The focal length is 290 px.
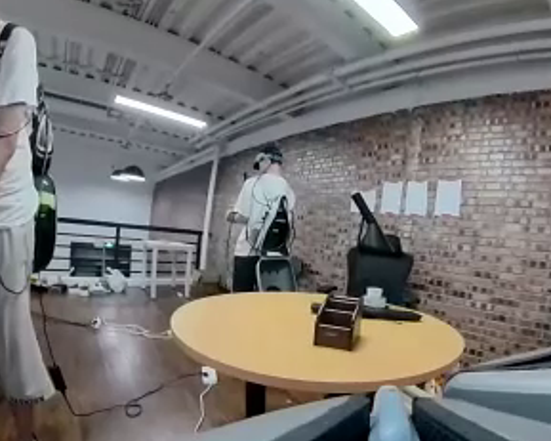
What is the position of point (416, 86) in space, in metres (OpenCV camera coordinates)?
(1.249, -1.335, 2.436)

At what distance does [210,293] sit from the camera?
4.61 meters

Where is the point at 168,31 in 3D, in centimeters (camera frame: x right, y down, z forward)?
(-126.2, -200.6, 302.7)

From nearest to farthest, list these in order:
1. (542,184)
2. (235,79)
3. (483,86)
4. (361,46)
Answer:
1. (542,184)
2. (483,86)
3. (361,46)
4. (235,79)

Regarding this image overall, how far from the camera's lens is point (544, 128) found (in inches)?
57.03

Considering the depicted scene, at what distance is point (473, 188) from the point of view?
1861mm

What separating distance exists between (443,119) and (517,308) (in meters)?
1.72

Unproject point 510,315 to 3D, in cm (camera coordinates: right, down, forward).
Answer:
(160.2, 66.3, 147.5)

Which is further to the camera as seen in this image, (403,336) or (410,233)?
(410,233)

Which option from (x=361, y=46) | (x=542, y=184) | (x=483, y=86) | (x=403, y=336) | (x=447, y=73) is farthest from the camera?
(x=361, y=46)

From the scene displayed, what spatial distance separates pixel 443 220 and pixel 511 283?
2.486ft

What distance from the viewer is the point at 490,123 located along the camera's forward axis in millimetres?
1809

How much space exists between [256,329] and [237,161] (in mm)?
4525

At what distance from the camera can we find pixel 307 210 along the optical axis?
3460mm

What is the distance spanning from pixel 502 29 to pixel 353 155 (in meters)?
1.84

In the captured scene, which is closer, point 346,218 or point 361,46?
point 361,46

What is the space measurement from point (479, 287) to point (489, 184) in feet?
2.68

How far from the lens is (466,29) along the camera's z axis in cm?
181.8

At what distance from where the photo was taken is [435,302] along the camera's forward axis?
1982 millimetres

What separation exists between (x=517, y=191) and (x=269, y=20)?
2699 mm

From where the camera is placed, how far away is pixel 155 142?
17.630ft

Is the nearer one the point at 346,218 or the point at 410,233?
the point at 410,233

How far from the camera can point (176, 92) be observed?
14.760 feet
